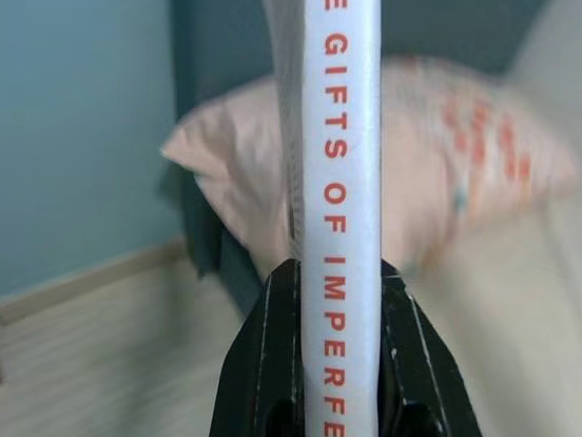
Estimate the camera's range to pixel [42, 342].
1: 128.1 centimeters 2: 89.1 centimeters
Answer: 2: 89.1 centimeters
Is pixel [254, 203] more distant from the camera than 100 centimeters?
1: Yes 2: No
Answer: 2: No
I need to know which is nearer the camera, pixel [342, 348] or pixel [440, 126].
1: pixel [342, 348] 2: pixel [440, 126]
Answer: 1: pixel [342, 348]
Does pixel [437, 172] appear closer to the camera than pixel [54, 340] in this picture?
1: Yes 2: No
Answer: 1: Yes
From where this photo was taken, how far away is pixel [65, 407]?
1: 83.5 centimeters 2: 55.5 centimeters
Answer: 1: 83.5 centimeters
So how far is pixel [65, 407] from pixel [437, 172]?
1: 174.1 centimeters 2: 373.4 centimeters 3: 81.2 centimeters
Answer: 3: 81.2 centimeters
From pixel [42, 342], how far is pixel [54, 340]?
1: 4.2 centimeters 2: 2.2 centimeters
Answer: 2: 2.2 centimeters
